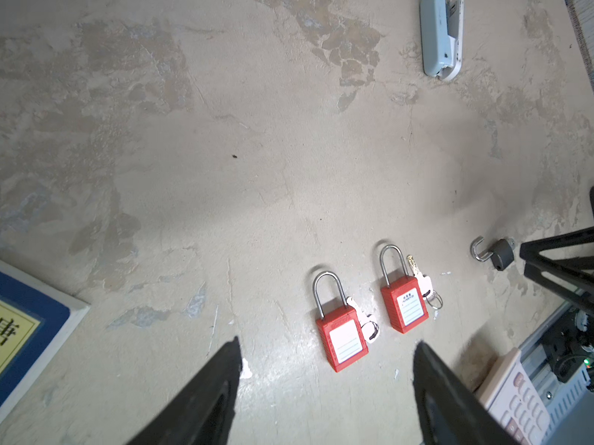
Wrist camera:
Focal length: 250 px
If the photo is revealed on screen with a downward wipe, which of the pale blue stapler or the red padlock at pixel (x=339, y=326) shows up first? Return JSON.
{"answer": "the pale blue stapler"}
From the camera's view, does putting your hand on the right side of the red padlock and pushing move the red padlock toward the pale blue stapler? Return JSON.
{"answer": "no"}
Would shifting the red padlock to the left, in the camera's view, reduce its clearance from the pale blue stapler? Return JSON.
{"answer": "no"}
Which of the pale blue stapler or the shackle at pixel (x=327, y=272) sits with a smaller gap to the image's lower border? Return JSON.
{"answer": "the shackle"}
